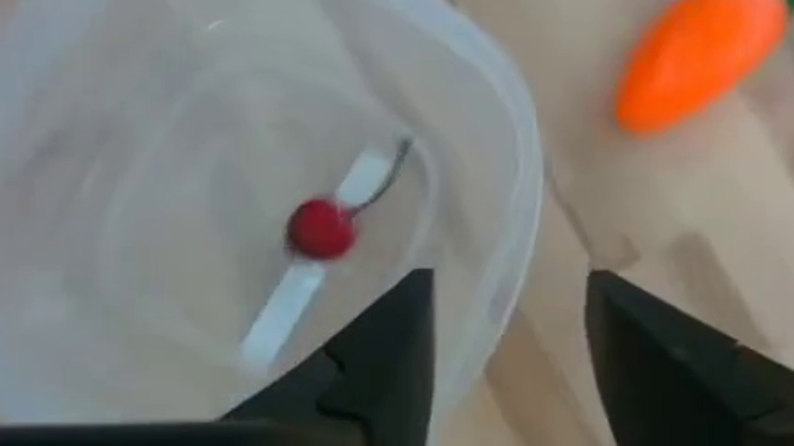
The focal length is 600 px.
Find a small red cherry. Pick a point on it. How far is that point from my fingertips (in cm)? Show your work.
Where the fingertips would meet: at (526, 295), depth ≈ 10.9 cm
Small red cherry: at (322, 229), depth ≈ 21.4 cm
Forward = object depth - fingertip depth = 21.4 - 10.9 = 10.5 cm
Right of the fingertips ≈ -6.3 cm
Down from the fingertips ≈ -0.6 cm
Straight-line distance = √(forward² + right² + down²) = √(10.5² + (-6.3)² + (-0.6)²) = 12.3 cm
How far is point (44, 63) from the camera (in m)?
0.231
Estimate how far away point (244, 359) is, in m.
0.216
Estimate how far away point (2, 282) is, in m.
0.217
